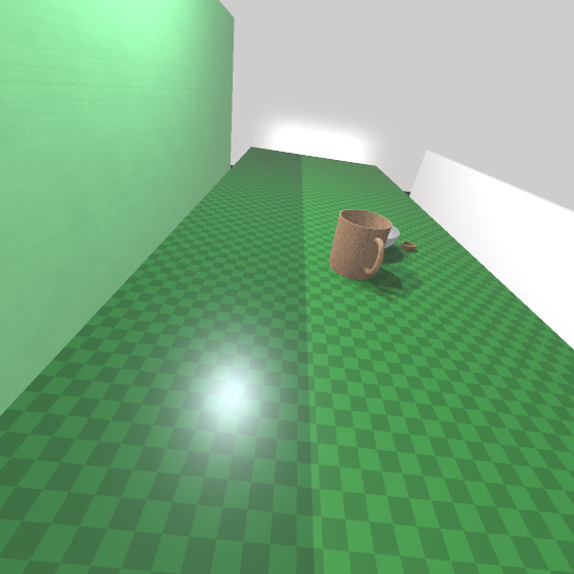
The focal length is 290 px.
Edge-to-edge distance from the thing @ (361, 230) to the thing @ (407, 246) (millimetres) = 135 millimetres
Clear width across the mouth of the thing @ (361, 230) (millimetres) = 87 millimetres
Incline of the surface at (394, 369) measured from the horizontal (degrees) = 0°
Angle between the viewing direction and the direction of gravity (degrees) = 57°
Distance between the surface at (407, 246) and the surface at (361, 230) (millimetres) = 234 millimetres
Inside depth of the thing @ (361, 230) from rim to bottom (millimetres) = 95 millimetres
